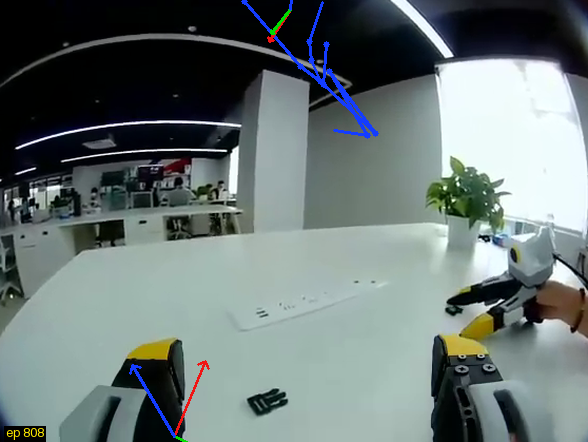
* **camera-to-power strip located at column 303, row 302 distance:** 0.33 m
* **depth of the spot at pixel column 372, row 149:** 2.71 m
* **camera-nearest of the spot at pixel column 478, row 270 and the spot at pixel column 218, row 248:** the spot at pixel column 478, row 270
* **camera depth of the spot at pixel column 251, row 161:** 2.71 m
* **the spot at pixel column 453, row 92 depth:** 1.69 m
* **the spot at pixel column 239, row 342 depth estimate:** 0.22 m
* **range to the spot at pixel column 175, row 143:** 4.98 m
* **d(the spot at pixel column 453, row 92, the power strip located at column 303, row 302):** 2.72 m
